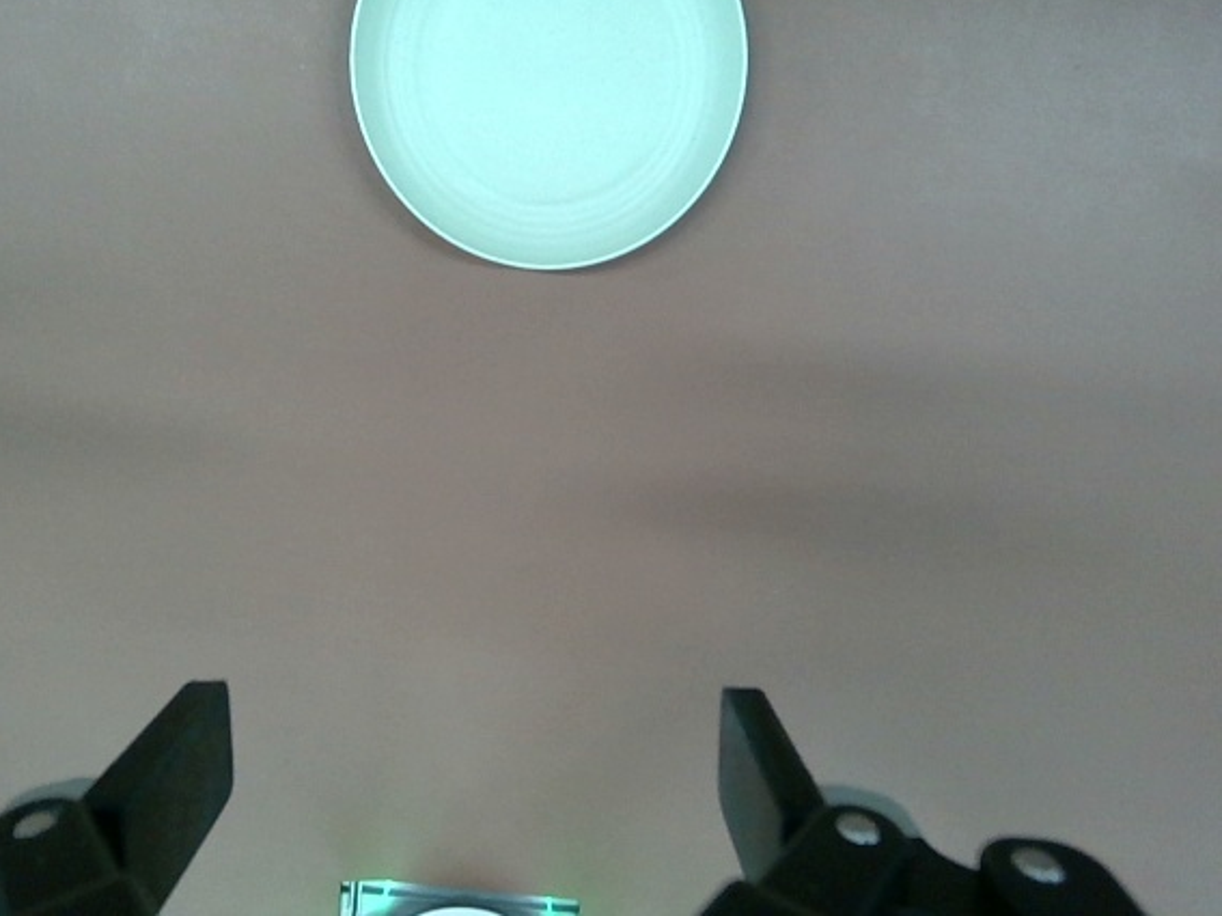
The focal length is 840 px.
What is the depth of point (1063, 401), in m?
0.55
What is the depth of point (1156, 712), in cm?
61.9
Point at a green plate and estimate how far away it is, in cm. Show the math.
Location: (548, 33)
Endpoints: (352, 75), (744, 75)
Size in the image = 744 - 352 = 392 px
Actual size: about 22.6 cm
Depth = focal length * actual size / size in the image = 840 * 22.6 / 392 = 48.4 cm
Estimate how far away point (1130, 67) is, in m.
0.49
